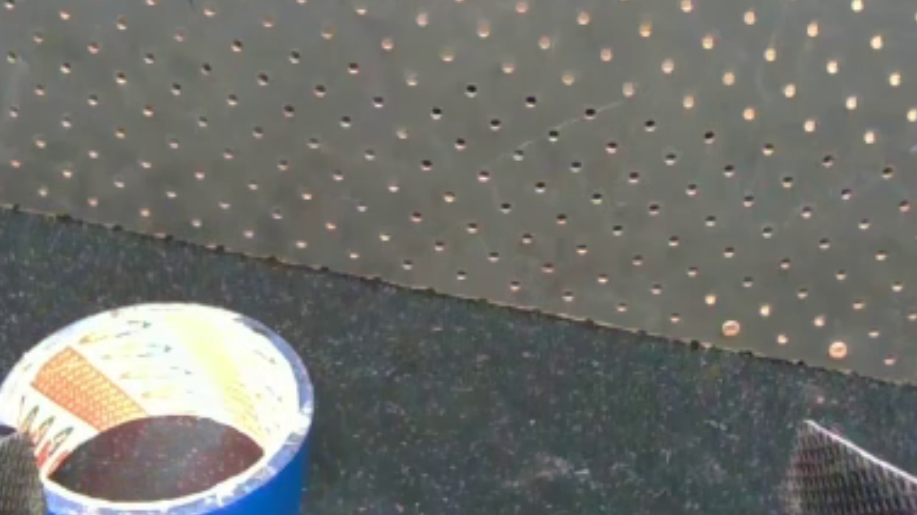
From what the wrist cam shows, up or down to be dead-on the blue tape roll at (159, 445)? Reply in plain English. Shift down, then it points at the blue tape roll at (159, 445).
Is the tool tip left of the blue tape roll at (159, 445)? no
How deep is the blue tape roll at (159, 445) relative to the fingertips, in the gripper's pointing direction? Reply in plain English. 13.3 centimetres.
